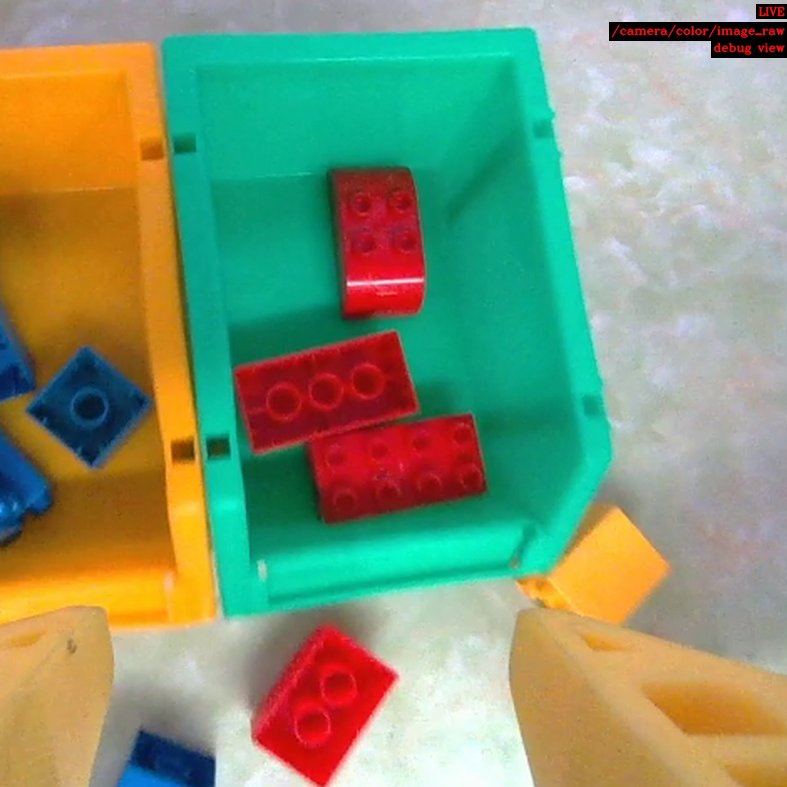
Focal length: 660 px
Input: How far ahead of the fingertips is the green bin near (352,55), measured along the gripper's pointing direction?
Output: 159 mm.
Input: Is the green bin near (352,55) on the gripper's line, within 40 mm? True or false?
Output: False.
